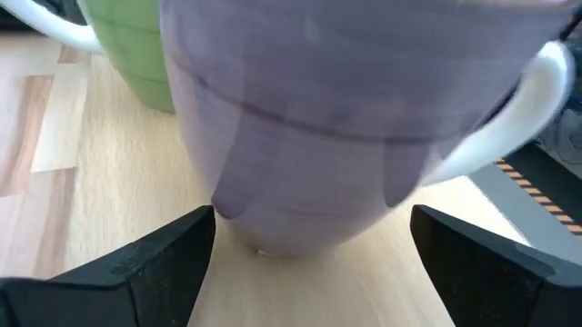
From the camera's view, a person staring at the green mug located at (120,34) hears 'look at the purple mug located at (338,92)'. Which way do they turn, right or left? Right
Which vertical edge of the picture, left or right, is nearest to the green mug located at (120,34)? Left
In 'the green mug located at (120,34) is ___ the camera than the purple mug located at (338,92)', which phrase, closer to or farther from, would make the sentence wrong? Closer to
